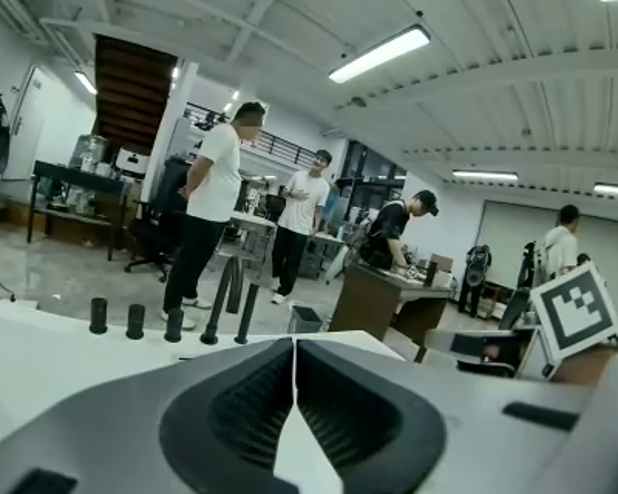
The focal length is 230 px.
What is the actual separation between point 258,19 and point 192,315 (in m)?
2.81

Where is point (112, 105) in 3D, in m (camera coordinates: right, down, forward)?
(-3.519, -2.485, 2.898)

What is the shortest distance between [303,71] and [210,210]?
2613 mm

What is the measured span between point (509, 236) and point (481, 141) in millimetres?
2814

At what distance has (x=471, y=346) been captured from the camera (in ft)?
0.67

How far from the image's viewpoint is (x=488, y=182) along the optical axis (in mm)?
4742

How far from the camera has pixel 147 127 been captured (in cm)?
349.4

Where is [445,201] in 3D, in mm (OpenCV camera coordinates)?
(3555, -1120, 5558)

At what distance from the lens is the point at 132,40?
1.85 m

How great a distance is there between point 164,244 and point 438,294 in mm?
2528

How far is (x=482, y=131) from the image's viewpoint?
2841 millimetres

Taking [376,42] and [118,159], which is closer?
[376,42]

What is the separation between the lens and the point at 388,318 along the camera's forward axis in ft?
4.68

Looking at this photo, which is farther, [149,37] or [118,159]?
[118,159]

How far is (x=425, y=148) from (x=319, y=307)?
3.72 m

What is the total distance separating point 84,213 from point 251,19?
2902 millimetres

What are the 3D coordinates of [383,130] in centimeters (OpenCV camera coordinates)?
(142.3, -214.0, 393.8)

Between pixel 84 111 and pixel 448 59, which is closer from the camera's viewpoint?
pixel 448 59

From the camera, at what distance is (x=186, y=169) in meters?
2.72

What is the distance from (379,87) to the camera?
265.5 centimetres

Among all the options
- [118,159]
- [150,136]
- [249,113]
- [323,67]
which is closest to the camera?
[249,113]

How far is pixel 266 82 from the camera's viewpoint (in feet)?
9.29

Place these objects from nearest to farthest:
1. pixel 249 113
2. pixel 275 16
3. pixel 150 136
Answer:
pixel 249 113 < pixel 275 16 < pixel 150 136
